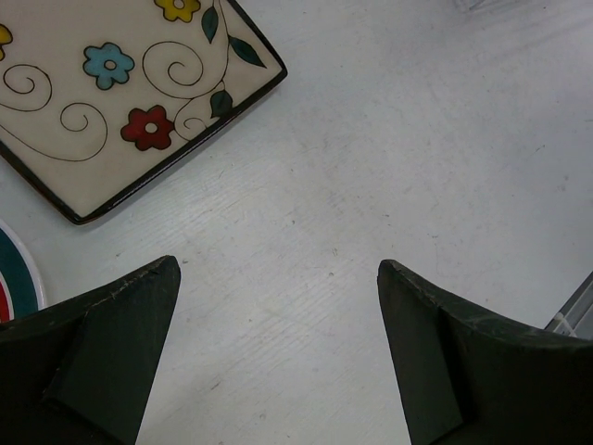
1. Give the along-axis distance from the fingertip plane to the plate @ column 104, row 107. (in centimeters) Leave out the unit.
15.4
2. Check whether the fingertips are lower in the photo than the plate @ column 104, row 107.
yes
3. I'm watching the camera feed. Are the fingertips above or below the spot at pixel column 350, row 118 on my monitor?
below
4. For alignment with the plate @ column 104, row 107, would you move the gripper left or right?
left
